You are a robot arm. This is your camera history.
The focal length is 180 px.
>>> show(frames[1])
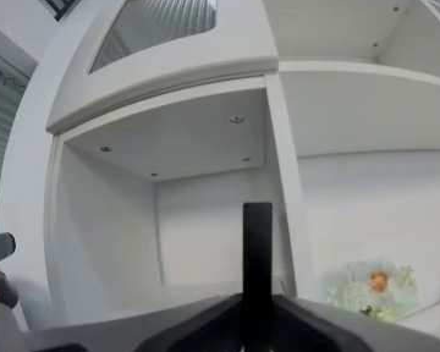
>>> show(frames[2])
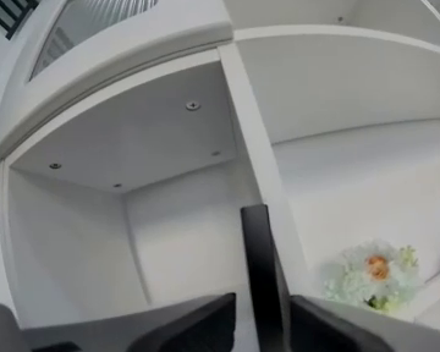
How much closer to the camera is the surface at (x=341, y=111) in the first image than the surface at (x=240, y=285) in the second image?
93 millimetres
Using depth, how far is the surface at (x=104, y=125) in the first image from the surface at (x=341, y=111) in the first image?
294 millimetres
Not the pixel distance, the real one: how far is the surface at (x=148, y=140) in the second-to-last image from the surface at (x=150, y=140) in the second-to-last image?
6 millimetres
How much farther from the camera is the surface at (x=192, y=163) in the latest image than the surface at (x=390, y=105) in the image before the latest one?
139 millimetres
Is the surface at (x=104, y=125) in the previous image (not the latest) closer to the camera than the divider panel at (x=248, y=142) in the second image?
No
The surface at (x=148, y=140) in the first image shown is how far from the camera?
249 millimetres
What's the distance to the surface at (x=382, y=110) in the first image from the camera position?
197 millimetres
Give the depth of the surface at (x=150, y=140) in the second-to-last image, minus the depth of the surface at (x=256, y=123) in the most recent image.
129 millimetres
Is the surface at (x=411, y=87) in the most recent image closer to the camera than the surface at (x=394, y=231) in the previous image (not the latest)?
Yes
